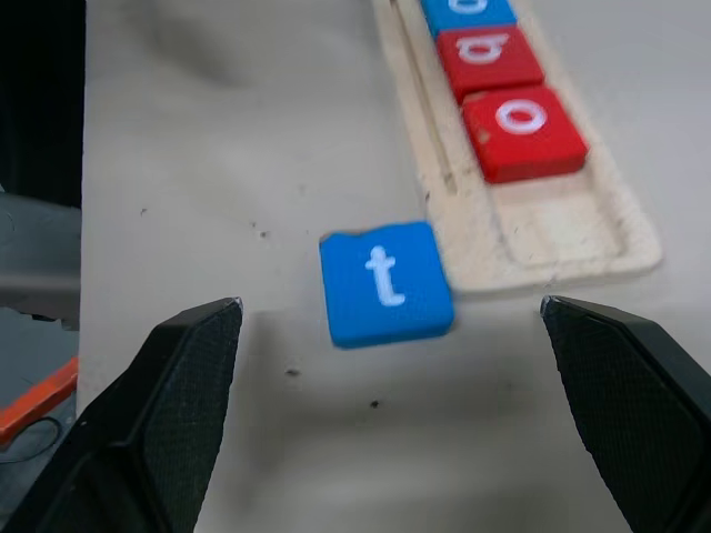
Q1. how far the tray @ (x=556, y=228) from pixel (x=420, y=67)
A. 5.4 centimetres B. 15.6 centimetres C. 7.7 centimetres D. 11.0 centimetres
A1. C

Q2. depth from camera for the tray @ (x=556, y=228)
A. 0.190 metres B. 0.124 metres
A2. B

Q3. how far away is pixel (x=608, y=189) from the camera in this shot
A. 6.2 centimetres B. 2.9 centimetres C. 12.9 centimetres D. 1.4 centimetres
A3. C

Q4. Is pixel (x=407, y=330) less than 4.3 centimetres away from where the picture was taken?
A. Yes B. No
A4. B

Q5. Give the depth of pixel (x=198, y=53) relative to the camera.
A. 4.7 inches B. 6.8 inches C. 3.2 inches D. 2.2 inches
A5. B

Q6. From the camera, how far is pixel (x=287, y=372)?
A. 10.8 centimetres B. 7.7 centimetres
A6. A

